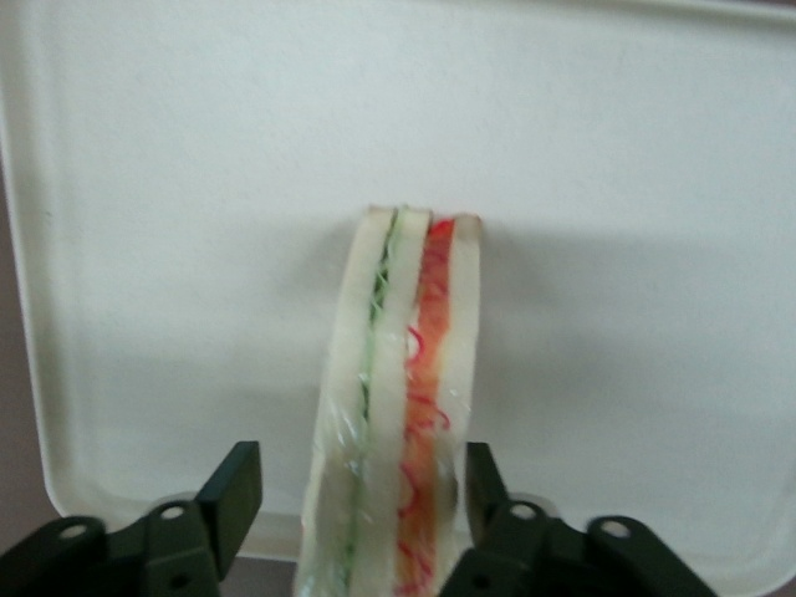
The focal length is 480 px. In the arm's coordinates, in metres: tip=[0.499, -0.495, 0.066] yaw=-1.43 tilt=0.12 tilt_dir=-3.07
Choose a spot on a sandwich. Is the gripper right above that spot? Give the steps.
Sandwich: pixel (398, 412)
Going straight down, the gripper lands at: (365, 459)
Error right in the image ~ 0.011 m
Error up in the image ~ 0.024 m
Image right, in the arm's axes = (cos(yaw), sin(yaw)) = (cos(-1.43), sin(-1.43)) = (0.140, -0.990)
Image up, in the arm's axes = (-sin(yaw), cos(yaw)) = (0.990, 0.140)
Move = error right * image right + error up * image up = 0.011 * (0.140, -0.990) + 0.024 * (0.990, 0.140) = (0.025, -0.008) m
Goal = tip + move = (0.499, -0.495) + (0.025, -0.008) = (0.524, -0.503) m
Length of the move = sqrt(0.025**2 + (-0.008)**2) = 0.026 m
Lined up (within 0.02 m)? 0.026 >= 0.02, so no
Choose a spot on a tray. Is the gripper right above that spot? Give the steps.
Tray: pixel (188, 249)
Going straight down, the gripper lands at: (365, 459)
Error right in the image ~ -0.079 m
Error up in the image ~ 0.062 m
Image right, in the arm's axes = (cos(yaw), sin(yaw)) = (cos(-1.43), sin(-1.43)) = (0.140, -0.990)
Image up, in the arm's axes = (-sin(yaw), cos(yaw)) = (0.990, 0.140)
Move = error right * image right + error up * image up = -0.079 * (0.140, -0.990) + 0.062 * (0.990, 0.140) = (0.050, 0.087) m
Goal = tip + move = (0.499, -0.495) + (0.050, 0.087) = (0.549, -0.408) m
Length of the move = sqrt(0.050**2 + 0.087**2) = 0.100 m
Lined up (within 0.02 m)? 0.100 >= 0.02, so no
